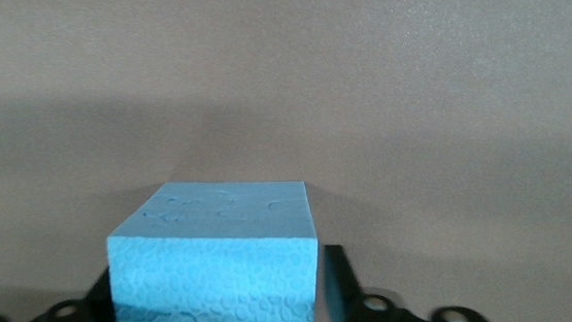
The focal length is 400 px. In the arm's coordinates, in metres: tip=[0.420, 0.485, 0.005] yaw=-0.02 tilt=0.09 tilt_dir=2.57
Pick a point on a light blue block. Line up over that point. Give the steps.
Light blue block: at (214, 268)
Going straight down, the gripper lands at: (231, 260)
Error right in the image ≈ 0.003 m
Error up in the image ≈ 0.021 m
Image right, in the arm's axes = (cos(yaw), sin(yaw)) = (cos(-0.02), sin(-0.02)) = (1.000, -0.020)
Image up, in the arm's axes = (-sin(yaw), cos(yaw)) = (0.020, 1.000)
Move = error right · image right + error up · image up = 0.003 · (1.000, -0.020) + 0.021 · (0.020, 1.000) = (0.003, 0.021) m
Goal = tip + move = (0.420, 0.485) + (0.003, 0.021) = (0.423, 0.506) m
Length of the move = √(0.003² + 0.021²) = 0.021 m
Already lined up (within 0.02 m)? 0.021 ≥ 0.02, so no
